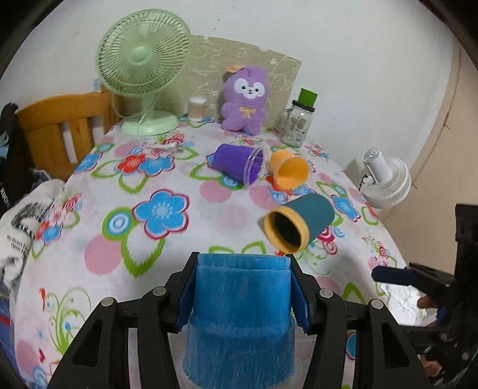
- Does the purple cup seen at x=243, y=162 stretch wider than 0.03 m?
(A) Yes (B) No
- (A)
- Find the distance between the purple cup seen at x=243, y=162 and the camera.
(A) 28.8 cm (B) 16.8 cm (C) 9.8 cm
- (A)
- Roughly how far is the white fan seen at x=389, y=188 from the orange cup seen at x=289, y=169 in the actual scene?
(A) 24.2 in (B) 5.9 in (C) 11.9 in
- (A)
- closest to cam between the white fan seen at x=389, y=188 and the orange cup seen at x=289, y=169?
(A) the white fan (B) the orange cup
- (B)
